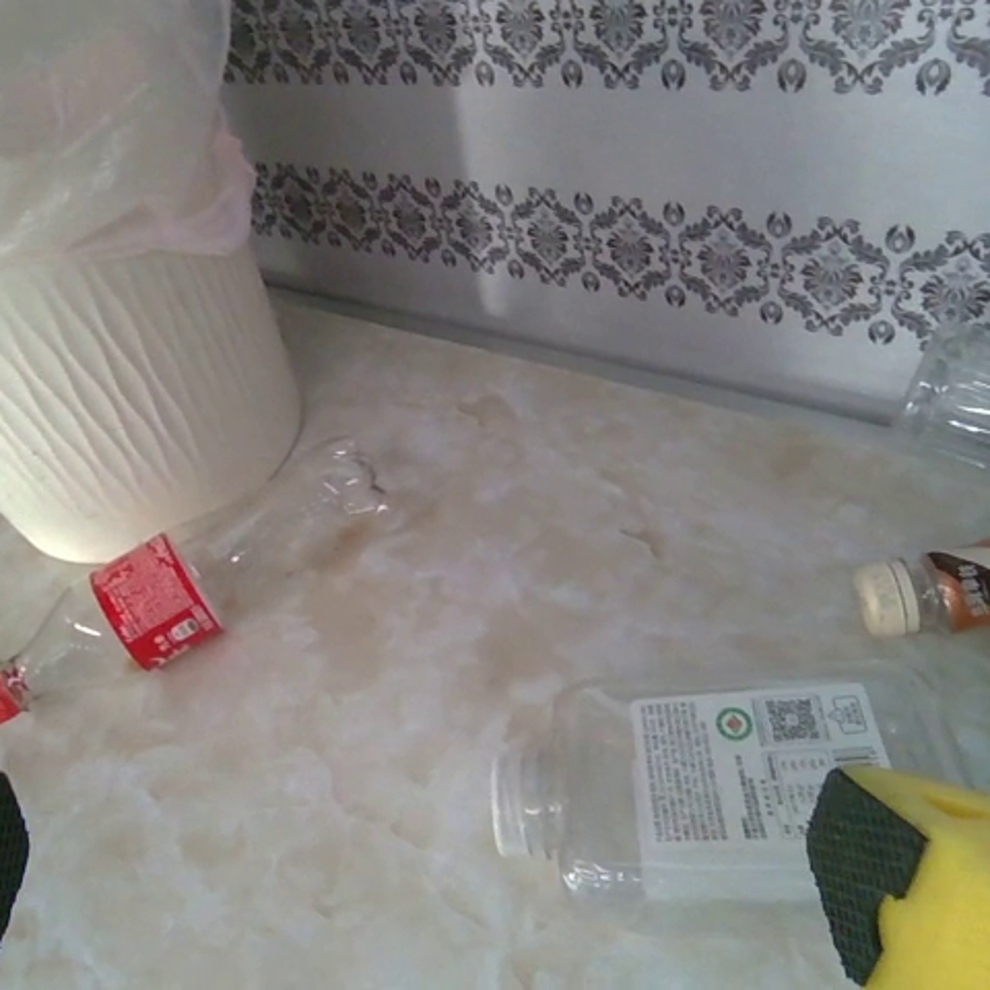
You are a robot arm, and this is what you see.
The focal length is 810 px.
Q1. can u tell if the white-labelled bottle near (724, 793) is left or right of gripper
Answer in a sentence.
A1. To line up with the white-labelled bottle near (724, 793), the gripper must shift right.

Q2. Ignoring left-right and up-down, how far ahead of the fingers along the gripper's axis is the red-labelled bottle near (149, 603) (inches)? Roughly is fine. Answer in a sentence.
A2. Along where the gripper points, the separation between its tips and the red-labelled bottle near (149, 603) is 11 in.

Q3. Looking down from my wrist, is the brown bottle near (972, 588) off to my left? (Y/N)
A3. N

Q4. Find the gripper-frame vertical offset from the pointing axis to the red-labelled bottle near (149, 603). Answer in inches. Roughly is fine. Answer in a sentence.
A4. For the arm to point straight at the red-labelled bottle near (149, 603), its up/down shift in the tool frame is 6 in down.

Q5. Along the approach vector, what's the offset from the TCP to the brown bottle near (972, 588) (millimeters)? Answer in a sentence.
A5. The approach depth from the fingertips to the brown bottle near (972, 588) is about 214 mm.

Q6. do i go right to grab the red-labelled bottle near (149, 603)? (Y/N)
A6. N

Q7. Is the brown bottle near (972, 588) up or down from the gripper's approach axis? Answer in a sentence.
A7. For pointing at the brown bottle near (972, 588), the required vertical shift in the gripper frame is down.

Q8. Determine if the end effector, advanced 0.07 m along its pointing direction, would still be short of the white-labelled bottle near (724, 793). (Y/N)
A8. Y

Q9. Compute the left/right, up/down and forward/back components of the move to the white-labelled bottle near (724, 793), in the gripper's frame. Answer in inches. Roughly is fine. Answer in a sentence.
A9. Using the gripper's own axes, the move from the fingertips to the white-labelled bottle near (724, 793) is 4 in right, 6 in down and 6 in forward.

